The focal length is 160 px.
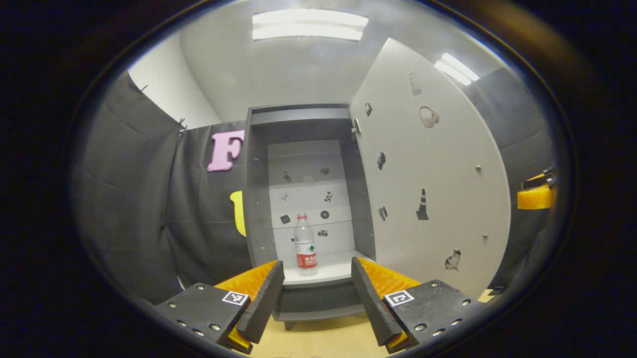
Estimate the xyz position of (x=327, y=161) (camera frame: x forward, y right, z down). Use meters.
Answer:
(0.785, 0.046, -0.104)

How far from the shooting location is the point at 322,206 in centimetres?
73.9

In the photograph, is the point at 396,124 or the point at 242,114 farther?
the point at 242,114

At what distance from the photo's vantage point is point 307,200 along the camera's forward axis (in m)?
0.738

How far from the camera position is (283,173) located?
0.754 meters

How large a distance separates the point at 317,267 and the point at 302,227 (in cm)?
17.3

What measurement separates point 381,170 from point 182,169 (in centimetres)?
115.2

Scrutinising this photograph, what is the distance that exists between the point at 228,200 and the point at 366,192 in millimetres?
740

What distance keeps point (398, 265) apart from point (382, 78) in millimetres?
499

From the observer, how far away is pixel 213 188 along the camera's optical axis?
814mm

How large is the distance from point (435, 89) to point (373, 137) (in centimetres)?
25.3

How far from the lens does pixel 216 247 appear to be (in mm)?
698

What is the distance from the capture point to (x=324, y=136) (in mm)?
750

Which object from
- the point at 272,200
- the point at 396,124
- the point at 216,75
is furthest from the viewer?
the point at 216,75

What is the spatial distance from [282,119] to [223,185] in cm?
60.4

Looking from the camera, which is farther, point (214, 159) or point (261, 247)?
point (214, 159)

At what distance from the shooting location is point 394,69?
0.733ft

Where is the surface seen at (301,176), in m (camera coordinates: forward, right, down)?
(0.759, -0.077, -0.019)

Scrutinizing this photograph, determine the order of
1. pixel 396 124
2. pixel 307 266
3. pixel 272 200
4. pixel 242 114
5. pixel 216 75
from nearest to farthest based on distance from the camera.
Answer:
pixel 396 124 → pixel 307 266 → pixel 272 200 → pixel 216 75 → pixel 242 114

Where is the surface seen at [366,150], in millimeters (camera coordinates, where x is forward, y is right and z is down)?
(465, 147, -101)

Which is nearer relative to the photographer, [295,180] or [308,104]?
[308,104]

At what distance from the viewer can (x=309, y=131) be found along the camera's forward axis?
0.655 meters

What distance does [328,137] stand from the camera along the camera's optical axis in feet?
2.504
